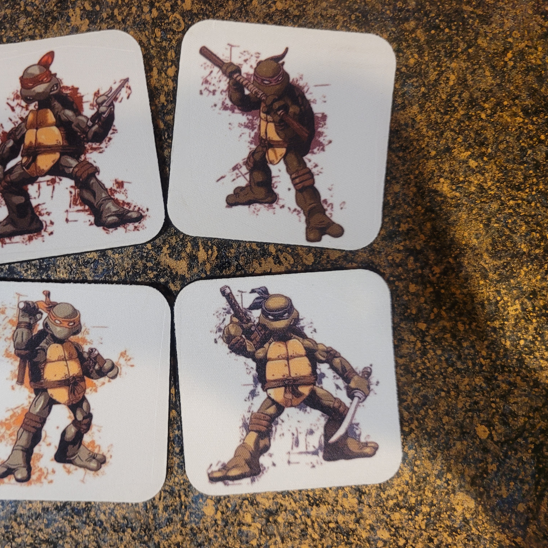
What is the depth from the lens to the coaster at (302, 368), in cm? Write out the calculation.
Edges: (179, 383), (396, 383)
True size parallel to the image plane ≈ 10.0 cm
Size in the image = 396 - 179 = 217 px
Focal length ≈ 550 px
Distance = focal length * true size / size in the image = 550 * 10.0 / 217 = 25.3 cm
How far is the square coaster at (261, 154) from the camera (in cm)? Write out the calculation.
Edges: (291, 26), (271, 241)
True size parallel to the image plane ≈ 9.9 cm
Size in the image = sqrt((291 - 271)^2 + (241 - 26)^2) = 216 px
Distance = focal length * true size / size in the image = 550 * 9.9 / 216 = 25.2 cm
